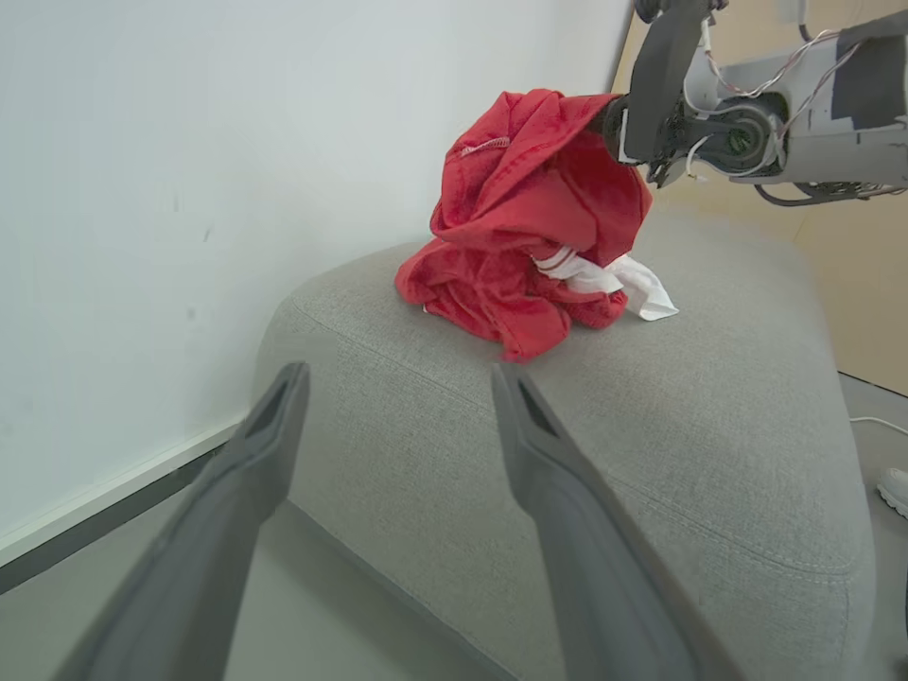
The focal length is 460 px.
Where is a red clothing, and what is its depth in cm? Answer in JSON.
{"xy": [541, 195], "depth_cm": 33.7}
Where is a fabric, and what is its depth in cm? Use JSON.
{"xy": [696, 398], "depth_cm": 36.4}
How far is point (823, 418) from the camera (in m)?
0.373
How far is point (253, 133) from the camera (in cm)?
50.7
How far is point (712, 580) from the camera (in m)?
0.288
